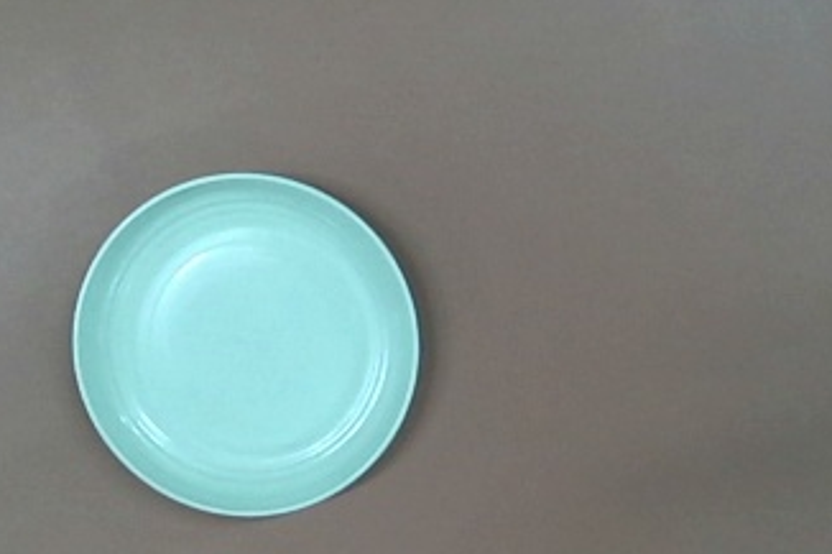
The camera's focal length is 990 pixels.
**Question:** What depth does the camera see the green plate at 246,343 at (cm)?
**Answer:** Around 58.8 centimetres

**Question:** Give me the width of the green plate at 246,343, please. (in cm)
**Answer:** Around 20.1 centimetres

